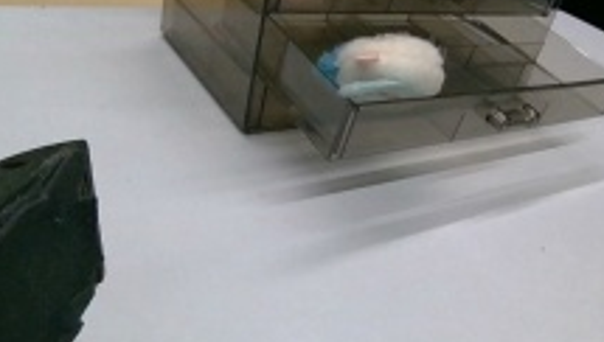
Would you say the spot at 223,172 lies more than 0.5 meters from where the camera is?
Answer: No
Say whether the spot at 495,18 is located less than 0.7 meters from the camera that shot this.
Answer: Yes
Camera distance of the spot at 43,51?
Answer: 0.366 meters
